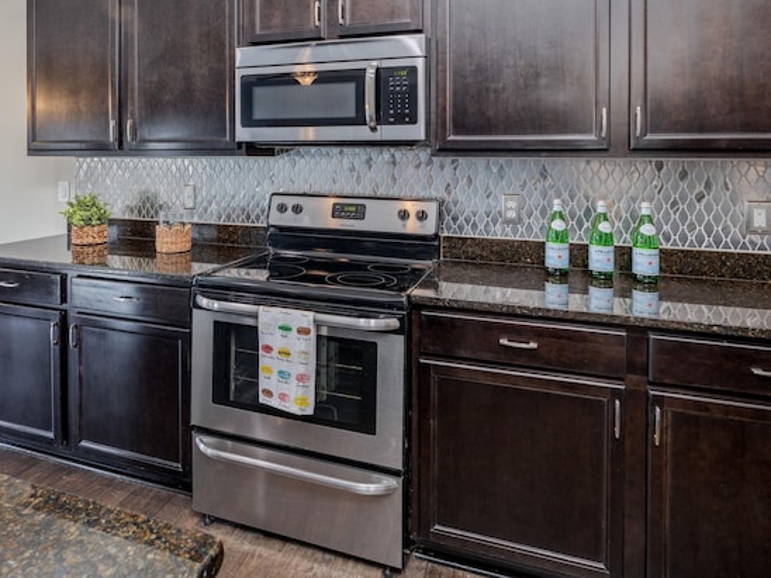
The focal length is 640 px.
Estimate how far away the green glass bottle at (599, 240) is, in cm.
221.7
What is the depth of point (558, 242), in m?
2.30
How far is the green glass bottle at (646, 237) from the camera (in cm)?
213.3
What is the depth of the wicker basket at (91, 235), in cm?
288.5
